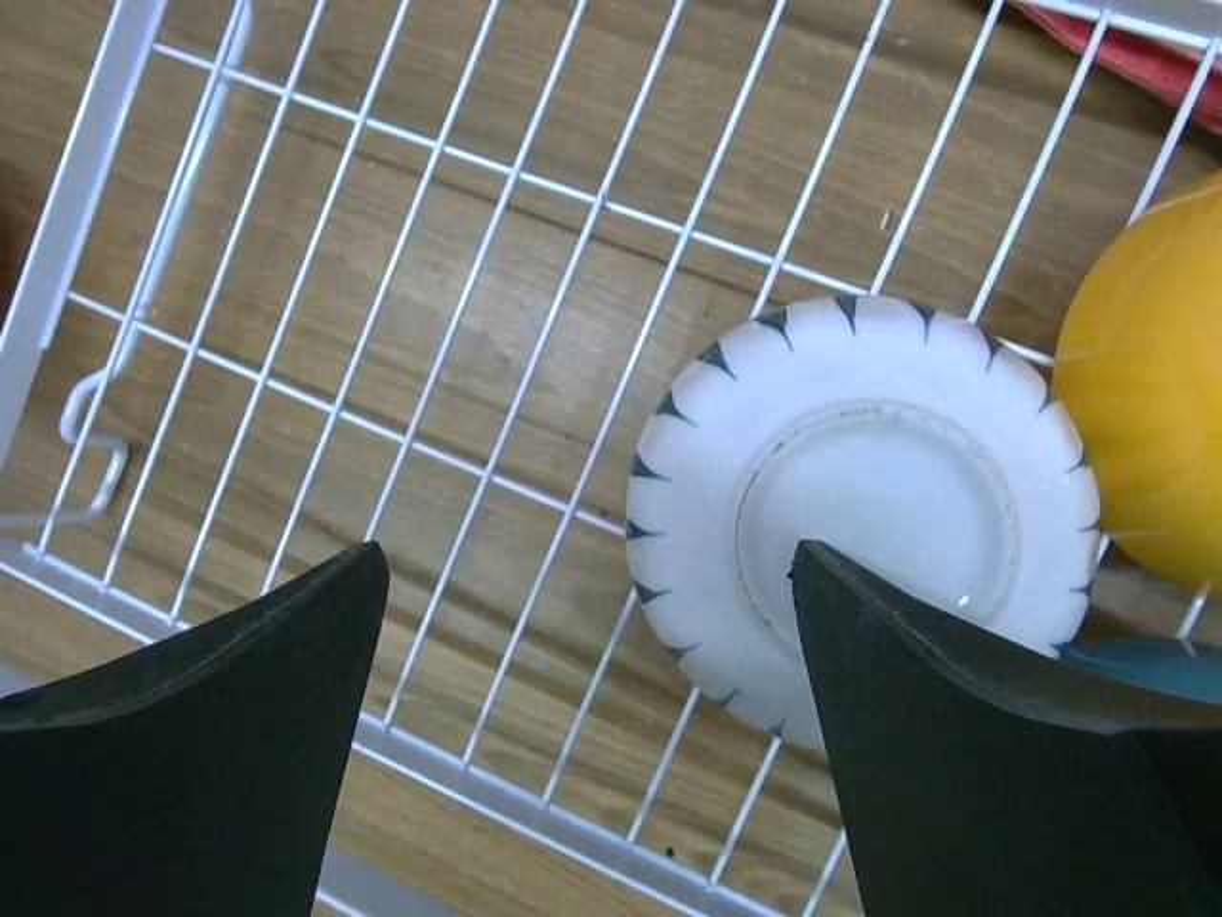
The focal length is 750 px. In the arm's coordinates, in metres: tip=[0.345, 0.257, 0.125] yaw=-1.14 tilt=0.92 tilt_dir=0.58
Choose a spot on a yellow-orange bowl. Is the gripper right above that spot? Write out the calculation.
Yellow-orange bowl: at (1138, 348)
Where the gripper would land: (613, 549)
Error right in the image ≈ 0.116 m
Error up in the image ≈ 0.044 m
Image right, in the arm's axes = (cos(yaw), sin(yaw)) = (cos(-1.14), sin(-1.14)) = (0.418, -0.909)
Image up, in the arm's axes = (-sin(yaw), cos(yaw)) = (0.909, 0.418)
Move = error right × image right + error up × image up = 0.116 × (0.418, -0.909) + 0.044 × (0.909, 0.418) = (0.088, -0.087) m
Goal = tip + move = (0.345, 0.257) + (0.088, -0.087) = (0.433, 0.170) m
Distance to move = √(0.088² + (-0.087)²) = 0.124 m
Lined up (within 0.02 m)? 0.124 ≥ 0.02, so no
